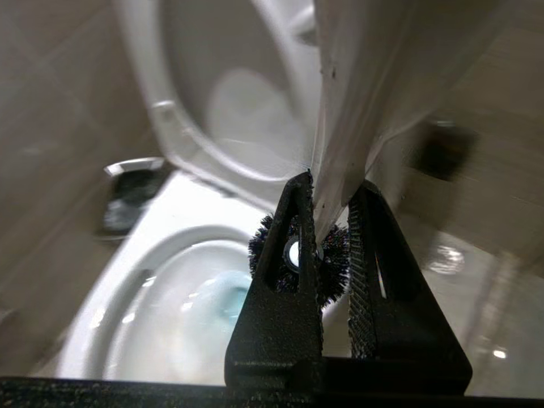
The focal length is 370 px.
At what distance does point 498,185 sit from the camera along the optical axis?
0.719 meters

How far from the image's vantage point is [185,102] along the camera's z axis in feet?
1.793

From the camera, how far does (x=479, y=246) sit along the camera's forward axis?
931 mm

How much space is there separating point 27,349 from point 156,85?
2.892 feet

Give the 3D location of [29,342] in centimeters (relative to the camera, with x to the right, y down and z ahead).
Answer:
(-65.0, 37.2, 100.9)

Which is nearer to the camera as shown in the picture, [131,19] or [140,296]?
[131,19]

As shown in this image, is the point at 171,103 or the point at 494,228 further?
the point at 494,228

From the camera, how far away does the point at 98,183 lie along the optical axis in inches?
38.29

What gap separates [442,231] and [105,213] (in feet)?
2.883

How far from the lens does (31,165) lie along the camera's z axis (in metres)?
0.816

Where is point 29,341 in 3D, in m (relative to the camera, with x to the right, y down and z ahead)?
(-0.649, 0.369, 1.011)

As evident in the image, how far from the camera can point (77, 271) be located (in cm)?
104.0

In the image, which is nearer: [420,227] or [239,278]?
[239,278]

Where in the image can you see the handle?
(348, 114)

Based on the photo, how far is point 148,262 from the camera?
0.692m

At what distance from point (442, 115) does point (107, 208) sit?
0.781 metres

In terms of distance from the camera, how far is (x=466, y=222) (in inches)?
34.61

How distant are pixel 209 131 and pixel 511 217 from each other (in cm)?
66.9
